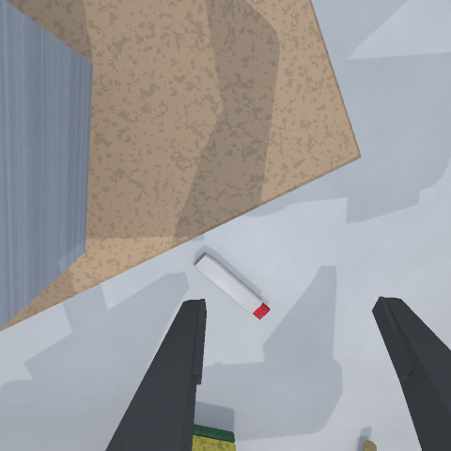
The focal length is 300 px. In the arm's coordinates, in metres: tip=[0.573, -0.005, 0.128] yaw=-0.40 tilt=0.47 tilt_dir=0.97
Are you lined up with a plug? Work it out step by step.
Plug: pixel (231, 286)
Spot straight below the gripper: (271, 269)
Error right in the image ≈ -0.022 m
Error up in the image ≈ -0.005 m
Image right, in the arm's axes = (cos(yaw), sin(yaw)) = (cos(-0.40), sin(-0.40)) = (0.921, -0.389)
Image up, in the arm's axes = (-sin(yaw), cos(yaw)) = (0.389, 0.921)
Move = error right × image right + error up × image up = -0.022 × (0.921, -0.389) + (-0.005) × (0.389, 0.921) = (-0.022, 0.004) m
Goal = tip + move = (0.573, -0.005) + (-0.022, 0.004) = (0.551, -0.001) m
Length of the move = √((-0.022)² + 0.004²) = 0.022 m
Lined up (within 0.02 m)? 0.022 ≥ 0.02, so no
